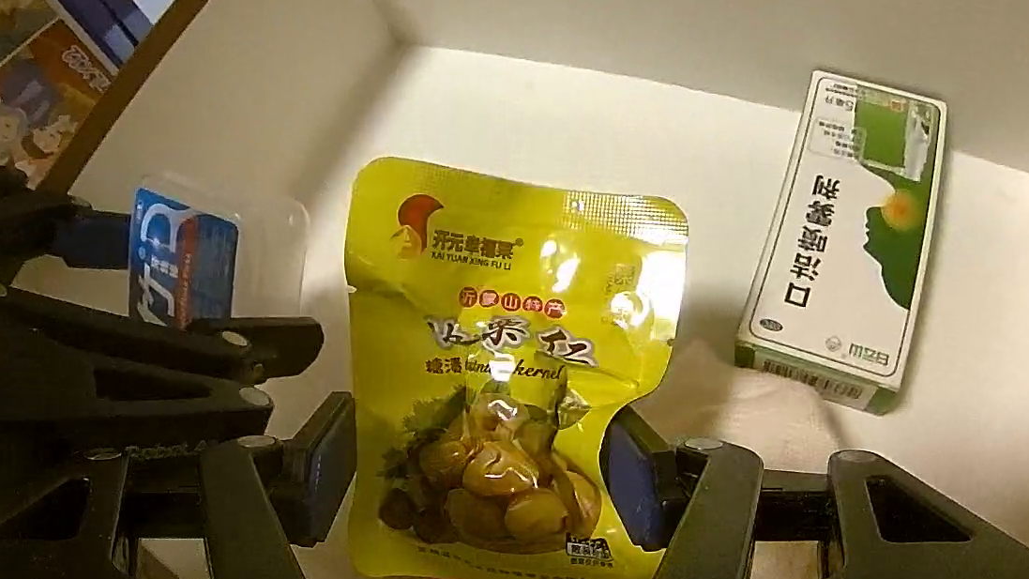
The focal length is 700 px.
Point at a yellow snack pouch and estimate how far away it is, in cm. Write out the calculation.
Position in the image: (513, 316)
Edge pixels: (354, 365), (648, 391)
Apparent span = sqrt((648 - 354)**2 + (391 - 365)**2) = 295 px
Physical span ~ 6.2 cm
Depth = focal length * physical span / apparent span = 700 * 6.2 / 295 = 14.7 cm
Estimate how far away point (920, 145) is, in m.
0.214
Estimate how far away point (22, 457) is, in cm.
10.0
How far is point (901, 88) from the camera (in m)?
0.228
